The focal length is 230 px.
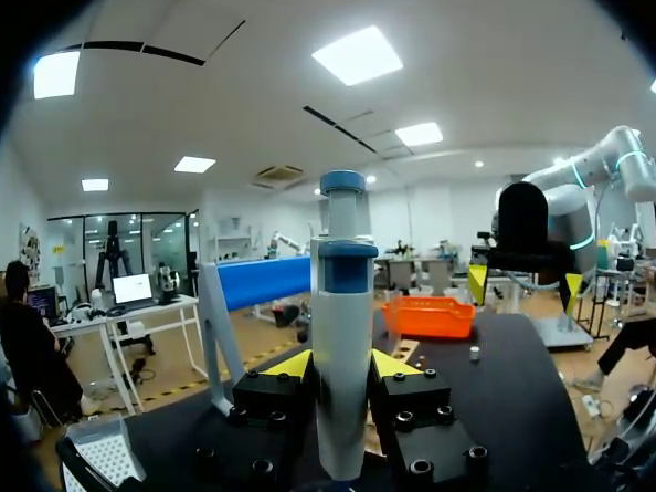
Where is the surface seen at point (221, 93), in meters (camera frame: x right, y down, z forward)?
(-1.060, -1.524, 1.785)

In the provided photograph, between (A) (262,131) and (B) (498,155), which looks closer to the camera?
(A) (262,131)

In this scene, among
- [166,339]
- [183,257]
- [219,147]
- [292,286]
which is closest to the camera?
[292,286]

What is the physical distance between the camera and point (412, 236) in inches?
209.66

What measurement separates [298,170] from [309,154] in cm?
77.2

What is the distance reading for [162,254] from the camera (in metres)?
4.72

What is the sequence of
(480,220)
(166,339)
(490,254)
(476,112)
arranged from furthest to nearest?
(480,220)
(166,339)
(476,112)
(490,254)

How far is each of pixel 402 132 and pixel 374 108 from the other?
68.4cm

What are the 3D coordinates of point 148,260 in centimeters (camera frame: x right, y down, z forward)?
(-427.4, 23.8, 437.6)

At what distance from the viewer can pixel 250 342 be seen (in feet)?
8.44

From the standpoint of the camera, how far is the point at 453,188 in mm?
4769

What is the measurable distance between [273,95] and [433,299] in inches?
92.16

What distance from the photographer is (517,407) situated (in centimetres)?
22.1

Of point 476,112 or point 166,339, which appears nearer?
point 476,112

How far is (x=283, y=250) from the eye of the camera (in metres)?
5.85

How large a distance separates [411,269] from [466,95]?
10.074 ft

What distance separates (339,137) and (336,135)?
0.09m

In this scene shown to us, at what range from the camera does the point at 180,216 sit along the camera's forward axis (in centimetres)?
521.6

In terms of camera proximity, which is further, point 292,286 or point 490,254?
point 292,286

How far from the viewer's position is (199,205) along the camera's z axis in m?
4.74

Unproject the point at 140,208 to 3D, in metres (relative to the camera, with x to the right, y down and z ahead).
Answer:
(-4.484, -1.002, 4.250)

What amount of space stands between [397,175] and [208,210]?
4.04 meters

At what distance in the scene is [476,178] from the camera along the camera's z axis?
14.565 feet
